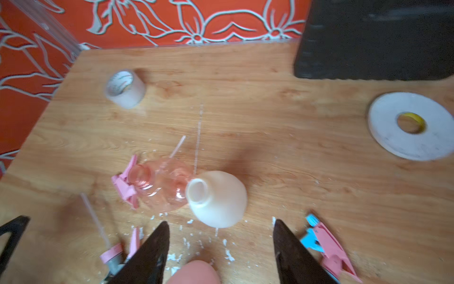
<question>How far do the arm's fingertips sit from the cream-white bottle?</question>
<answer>Roughly 88 mm.</answer>
